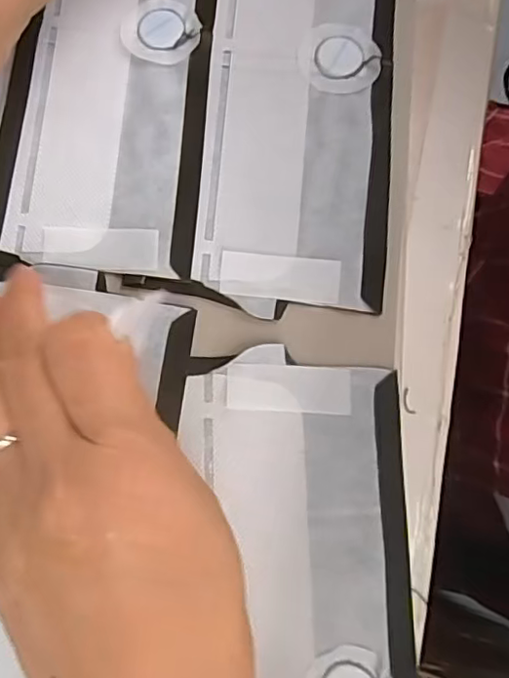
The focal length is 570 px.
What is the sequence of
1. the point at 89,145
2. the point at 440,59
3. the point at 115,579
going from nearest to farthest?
the point at 115,579
the point at 89,145
the point at 440,59

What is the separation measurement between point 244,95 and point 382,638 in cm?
22.6

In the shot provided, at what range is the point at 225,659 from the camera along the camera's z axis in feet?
0.54

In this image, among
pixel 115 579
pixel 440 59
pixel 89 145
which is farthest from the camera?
pixel 440 59

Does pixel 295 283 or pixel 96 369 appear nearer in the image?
pixel 96 369

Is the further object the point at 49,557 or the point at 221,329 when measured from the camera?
the point at 221,329

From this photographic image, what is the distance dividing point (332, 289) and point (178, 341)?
69mm

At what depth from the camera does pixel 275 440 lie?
0.24 metres

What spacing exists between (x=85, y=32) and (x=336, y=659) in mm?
280

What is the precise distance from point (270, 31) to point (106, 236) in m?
0.12

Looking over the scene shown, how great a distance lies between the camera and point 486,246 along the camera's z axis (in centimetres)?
33.4

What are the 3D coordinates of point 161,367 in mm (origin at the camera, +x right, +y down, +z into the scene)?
(-40, 10, 236)

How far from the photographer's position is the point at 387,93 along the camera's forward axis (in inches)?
10.35

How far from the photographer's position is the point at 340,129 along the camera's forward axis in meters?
0.26

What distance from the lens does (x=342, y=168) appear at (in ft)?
0.84

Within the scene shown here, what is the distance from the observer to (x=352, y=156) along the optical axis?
0.846 feet

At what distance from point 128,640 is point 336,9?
0.27 meters

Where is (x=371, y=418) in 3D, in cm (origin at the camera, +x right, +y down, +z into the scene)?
(4.3, 2.9, 25.1)

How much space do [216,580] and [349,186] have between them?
169 mm

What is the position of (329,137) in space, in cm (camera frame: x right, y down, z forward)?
(3.1, -9.2, 25.7)

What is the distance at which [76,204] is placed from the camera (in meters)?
0.23

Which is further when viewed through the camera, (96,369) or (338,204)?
(338,204)

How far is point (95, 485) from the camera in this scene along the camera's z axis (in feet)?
0.51
